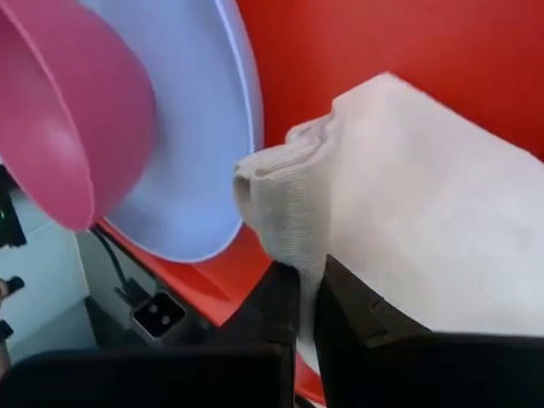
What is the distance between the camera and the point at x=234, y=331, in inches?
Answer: 2.4
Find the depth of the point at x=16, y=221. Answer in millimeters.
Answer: 718
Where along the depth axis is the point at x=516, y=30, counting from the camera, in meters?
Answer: 0.126
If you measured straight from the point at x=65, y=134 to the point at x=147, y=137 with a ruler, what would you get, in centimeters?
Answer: 10.5
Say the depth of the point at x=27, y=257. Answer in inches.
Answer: 112.2
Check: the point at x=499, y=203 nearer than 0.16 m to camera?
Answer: Yes
